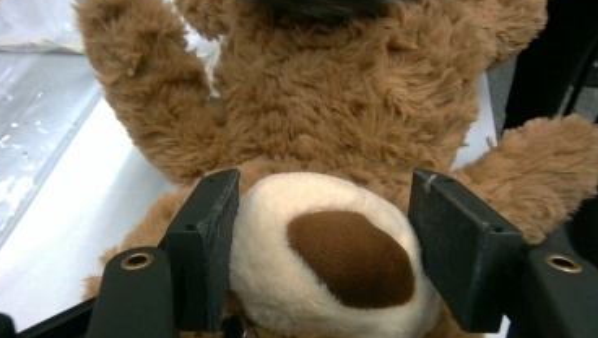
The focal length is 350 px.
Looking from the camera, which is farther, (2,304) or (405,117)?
(2,304)

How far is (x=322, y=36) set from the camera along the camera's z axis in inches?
6.20

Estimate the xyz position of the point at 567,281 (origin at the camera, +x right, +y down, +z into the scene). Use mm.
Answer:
(47, 20, 62)

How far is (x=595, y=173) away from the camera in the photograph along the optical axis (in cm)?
12.5

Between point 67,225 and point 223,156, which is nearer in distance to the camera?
point 223,156

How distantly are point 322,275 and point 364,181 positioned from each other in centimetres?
6.6

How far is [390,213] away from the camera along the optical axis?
0.333 feet

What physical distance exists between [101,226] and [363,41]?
0.192 metres

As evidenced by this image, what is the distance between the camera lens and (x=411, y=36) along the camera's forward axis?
148mm

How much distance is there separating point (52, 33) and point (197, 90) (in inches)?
10.34

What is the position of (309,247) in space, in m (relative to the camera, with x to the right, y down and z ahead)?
(0.003, 0.020, 0.090)

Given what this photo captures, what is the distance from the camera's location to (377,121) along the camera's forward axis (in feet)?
0.477

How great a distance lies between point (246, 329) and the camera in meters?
0.090

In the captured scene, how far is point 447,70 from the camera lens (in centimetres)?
14.2

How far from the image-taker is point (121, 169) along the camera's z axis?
0.808 feet

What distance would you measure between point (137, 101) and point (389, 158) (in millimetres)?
117

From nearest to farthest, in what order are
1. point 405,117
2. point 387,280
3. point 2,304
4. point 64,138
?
point 387,280 → point 405,117 → point 2,304 → point 64,138

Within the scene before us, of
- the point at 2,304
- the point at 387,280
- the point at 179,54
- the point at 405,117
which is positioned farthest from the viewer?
the point at 2,304

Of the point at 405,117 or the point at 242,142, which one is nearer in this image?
the point at 405,117

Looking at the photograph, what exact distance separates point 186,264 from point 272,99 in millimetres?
106

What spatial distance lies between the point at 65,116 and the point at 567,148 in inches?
12.74

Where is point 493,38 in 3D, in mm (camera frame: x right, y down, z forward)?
(86, -58, 158)

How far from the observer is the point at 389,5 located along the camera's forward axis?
148 millimetres
